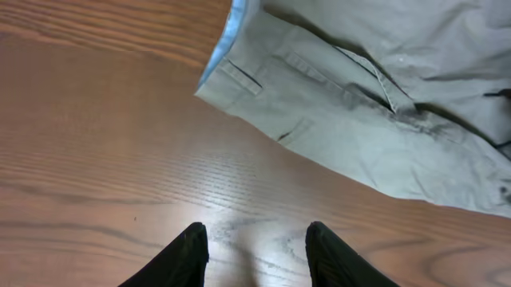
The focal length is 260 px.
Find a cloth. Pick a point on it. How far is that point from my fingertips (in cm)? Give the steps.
Where the fingertips would meet: at (254, 235), depth: about 9.5 cm
Cloth: at (288, 82), depth: about 30.8 cm
Forward = object depth - fingertip depth = 30.8 - 9.5 = 21.3 cm
Right of the fingertips: about 3.9 cm
Down from the fingertips: about -10.7 cm
Straight-line distance = sqrt(forward^2 + right^2 + down^2) = sqrt(21.3^2 + 3.9^2 + (-10.7)^2) = 24.2 cm
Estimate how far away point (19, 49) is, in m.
0.310
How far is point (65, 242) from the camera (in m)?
0.352
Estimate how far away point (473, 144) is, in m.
0.343
